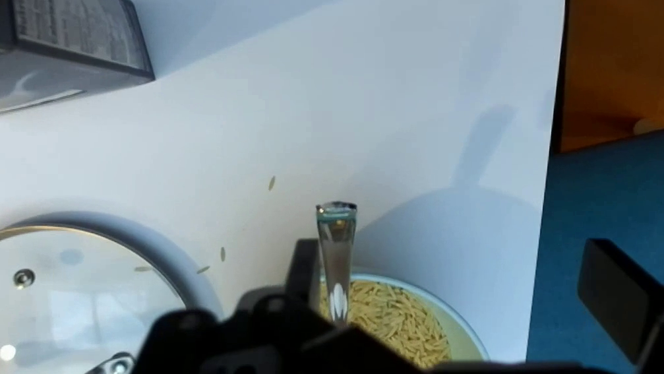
<question>Of pixel (256,287) and pixel (621,176), which lies nearer to the camera?</question>
<answer>Between pixel (256,287) and pixel (621,176), the one that comes first in depth is pixel (256,287).</answer>
<question>Of pixel (591,62) and pixel (148,280), which lies nearer to the camera?</question>
<answer>Between pixel (591,62) and pixel (148,280), the one that comes first in depth is pixel (148,280).</answer>
<question>how far away is pixel (95,270) from the camera in this shot
Measure in cm.</question>
<answer>The distance between the camera and pixel (95,270) comes out to 29.0 centimeters.</answer>
<question>Give me the depth of pixel (533,252). Measure in cm.</question>
<answer>The range from the camera to pixel (533,252) is 29.7 centimeters.</answer>
